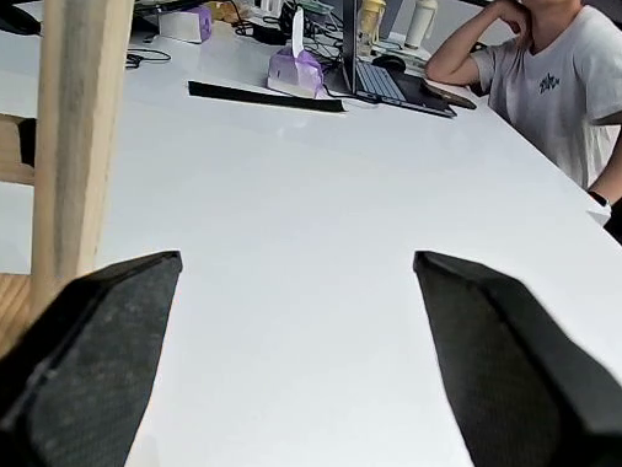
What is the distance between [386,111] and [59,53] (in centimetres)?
68.2

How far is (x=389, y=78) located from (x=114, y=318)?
951 millimetres

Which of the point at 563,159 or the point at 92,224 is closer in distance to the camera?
the point at 92,224

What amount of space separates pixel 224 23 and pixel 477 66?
69.3 cm

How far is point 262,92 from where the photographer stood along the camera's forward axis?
25.70 inches

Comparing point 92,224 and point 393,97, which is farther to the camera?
point 393,97

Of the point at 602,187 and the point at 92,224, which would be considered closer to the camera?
the point at 92,224

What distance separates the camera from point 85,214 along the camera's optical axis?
13.9cm

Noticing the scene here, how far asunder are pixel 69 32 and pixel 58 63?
0.033 feet

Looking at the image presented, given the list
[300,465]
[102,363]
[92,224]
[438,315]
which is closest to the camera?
[102,363]

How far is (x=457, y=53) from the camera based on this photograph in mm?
989

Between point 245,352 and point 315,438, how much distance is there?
0.068m

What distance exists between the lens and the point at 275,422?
0.208 meters

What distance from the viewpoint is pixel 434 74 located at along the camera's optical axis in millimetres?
1008

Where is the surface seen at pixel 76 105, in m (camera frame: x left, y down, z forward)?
(0.074, -0.041, 0.119)

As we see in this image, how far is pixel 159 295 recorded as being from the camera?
87 mm

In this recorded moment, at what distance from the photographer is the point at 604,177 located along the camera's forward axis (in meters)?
0.786

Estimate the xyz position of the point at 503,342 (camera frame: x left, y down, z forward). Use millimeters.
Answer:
(-32, 18, 61)

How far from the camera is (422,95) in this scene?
2.812 ft

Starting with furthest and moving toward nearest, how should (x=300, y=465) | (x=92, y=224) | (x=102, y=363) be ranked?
(x=300, y=465) > (x=92, y=224) > (x=102, y=363)

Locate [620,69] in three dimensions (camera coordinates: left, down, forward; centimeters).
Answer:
(-65.6, -34.8, 79.0)

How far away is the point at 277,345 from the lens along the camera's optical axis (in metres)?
0.249

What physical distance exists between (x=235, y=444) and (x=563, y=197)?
2.002ft
